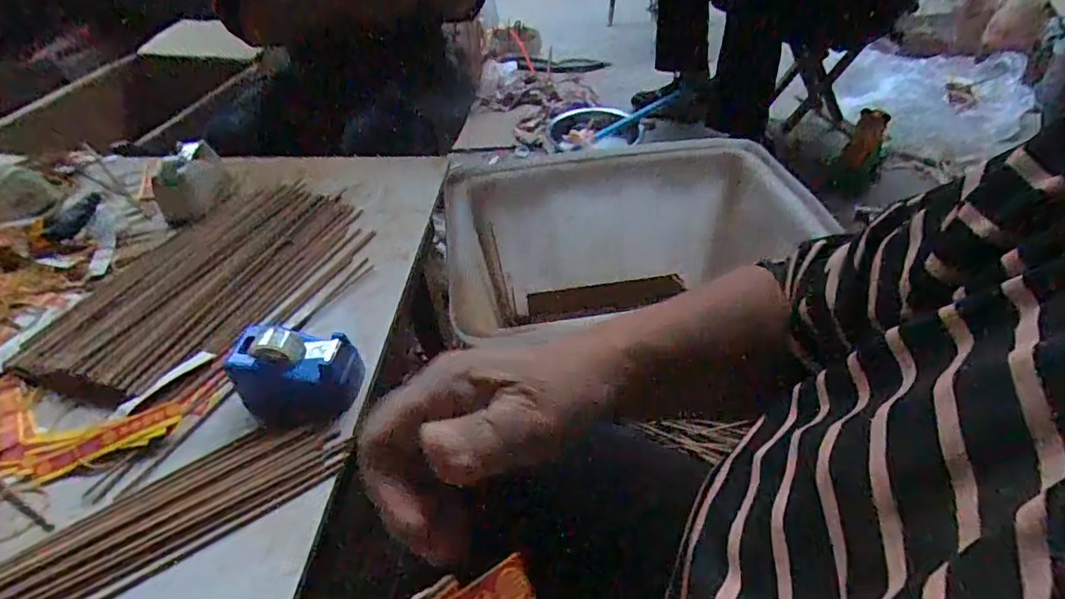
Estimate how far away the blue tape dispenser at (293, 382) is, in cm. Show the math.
Opposite edges: (223, 366), (364, 366)
True span ≈ 12.0 cm
Span in pixels = 364 − 223 = 141 px
Focal length ≈ 560 px
Depth = focal length × true span ÷ span in pixels = 560 × 12.0 ÷ 141 = 47.7 cm
